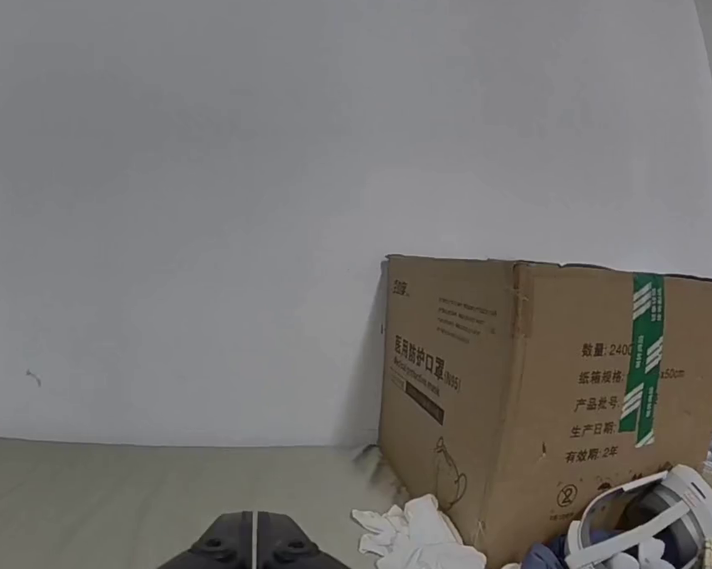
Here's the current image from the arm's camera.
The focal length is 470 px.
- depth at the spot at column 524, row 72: 1295 millimeters
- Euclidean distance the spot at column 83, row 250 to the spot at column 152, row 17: 644 millimeters
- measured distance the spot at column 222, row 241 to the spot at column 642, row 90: 1491 millimeters
